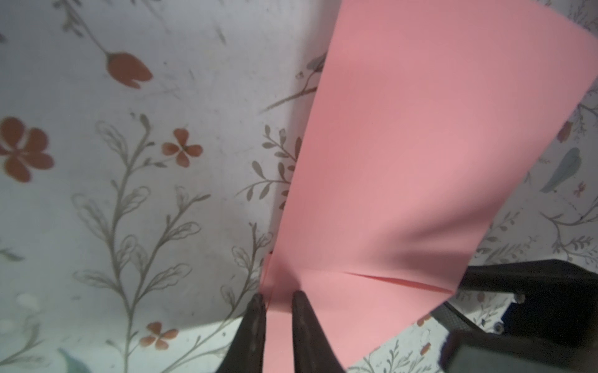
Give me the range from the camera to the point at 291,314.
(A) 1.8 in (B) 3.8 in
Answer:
B
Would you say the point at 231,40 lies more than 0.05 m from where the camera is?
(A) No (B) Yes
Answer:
B
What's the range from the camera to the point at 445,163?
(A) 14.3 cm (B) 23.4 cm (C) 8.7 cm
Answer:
C
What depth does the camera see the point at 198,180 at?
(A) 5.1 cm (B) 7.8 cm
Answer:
B
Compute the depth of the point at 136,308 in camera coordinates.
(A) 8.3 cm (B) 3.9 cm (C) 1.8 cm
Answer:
A
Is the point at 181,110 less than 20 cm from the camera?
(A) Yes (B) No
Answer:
A
